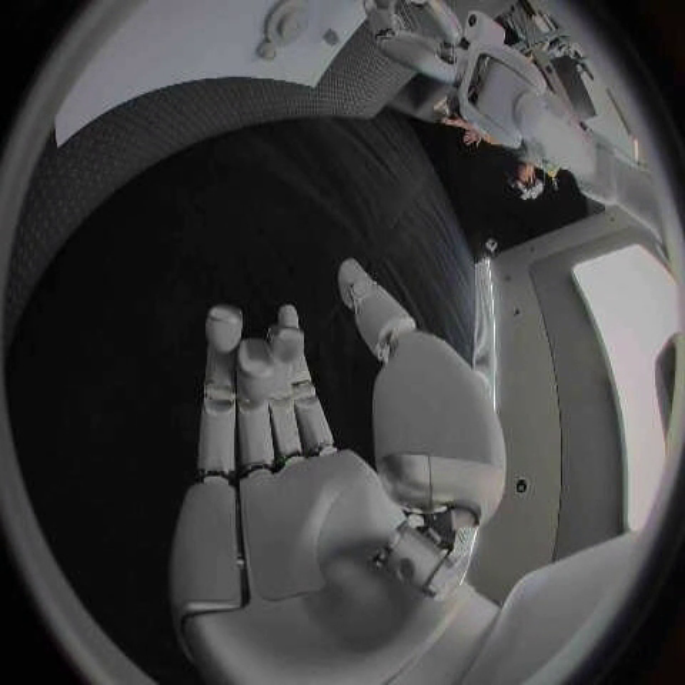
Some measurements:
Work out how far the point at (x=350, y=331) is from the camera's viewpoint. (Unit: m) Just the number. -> 0.633
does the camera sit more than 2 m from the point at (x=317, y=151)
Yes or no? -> no
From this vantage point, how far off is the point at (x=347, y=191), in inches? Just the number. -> 30.3
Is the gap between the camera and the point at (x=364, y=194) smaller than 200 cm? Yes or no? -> yes
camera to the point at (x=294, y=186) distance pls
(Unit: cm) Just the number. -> 59.8
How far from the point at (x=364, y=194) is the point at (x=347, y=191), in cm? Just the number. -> 12.9
